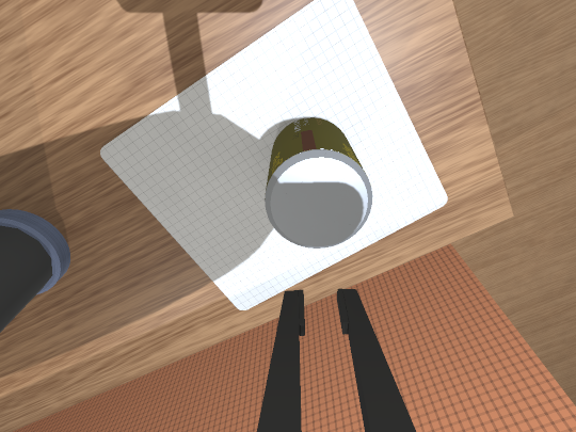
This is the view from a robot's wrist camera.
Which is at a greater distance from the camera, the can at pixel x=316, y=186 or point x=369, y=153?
point x=369, y=153

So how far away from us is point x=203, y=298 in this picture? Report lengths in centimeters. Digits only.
42.5

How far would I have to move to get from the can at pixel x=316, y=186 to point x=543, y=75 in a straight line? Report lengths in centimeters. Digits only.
117.4

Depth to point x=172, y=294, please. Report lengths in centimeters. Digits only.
42.3

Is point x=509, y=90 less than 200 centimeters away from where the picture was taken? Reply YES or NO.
YES

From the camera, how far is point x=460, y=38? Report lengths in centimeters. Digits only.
30.5

